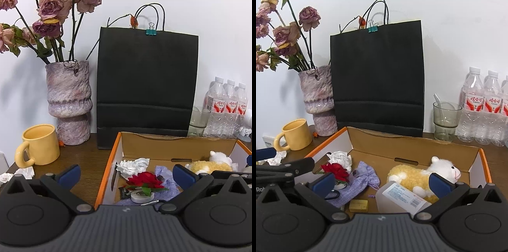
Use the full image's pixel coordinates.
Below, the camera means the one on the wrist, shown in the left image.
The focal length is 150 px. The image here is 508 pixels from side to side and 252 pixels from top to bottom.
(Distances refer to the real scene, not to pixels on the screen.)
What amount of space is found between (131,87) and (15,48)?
1.034ft

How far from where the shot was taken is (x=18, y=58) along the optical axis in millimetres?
402

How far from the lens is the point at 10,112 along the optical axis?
48.4 cm

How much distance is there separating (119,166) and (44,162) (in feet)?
0.654

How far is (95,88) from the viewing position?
0.443 meters

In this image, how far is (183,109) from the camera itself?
0.363 meters

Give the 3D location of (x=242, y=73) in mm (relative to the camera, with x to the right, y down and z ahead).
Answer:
(477, -222, 420)

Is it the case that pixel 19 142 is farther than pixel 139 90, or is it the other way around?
pixel 19 142

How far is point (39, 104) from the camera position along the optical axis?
18.72 inches

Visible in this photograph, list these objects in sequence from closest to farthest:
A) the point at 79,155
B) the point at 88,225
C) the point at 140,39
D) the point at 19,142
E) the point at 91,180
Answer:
the point at 88,225, the point at 91,180, the point at 140,39, the point at 79,155, the point at 19,142

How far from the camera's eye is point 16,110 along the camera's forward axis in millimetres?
482

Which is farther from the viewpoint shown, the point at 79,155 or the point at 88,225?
the point at 79,155

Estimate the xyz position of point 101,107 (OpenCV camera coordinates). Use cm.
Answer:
(-6.4, -4.6, 36.6)

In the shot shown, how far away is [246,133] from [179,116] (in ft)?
1.282

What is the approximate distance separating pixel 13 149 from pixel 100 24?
2.228 feet

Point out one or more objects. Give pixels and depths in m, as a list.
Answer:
- worktop [81,155]: 0.372 m
- crumpled tissue [133,165]: 0.247 m
- black paper bag [145,83]: 0.348 m
- vase [70,102]: 0.352 m
- red flower [145,180]: 0.215 m
- yellow mug [38,145]: 0.294 m

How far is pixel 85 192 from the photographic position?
253mm

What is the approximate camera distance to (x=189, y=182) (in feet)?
0.333
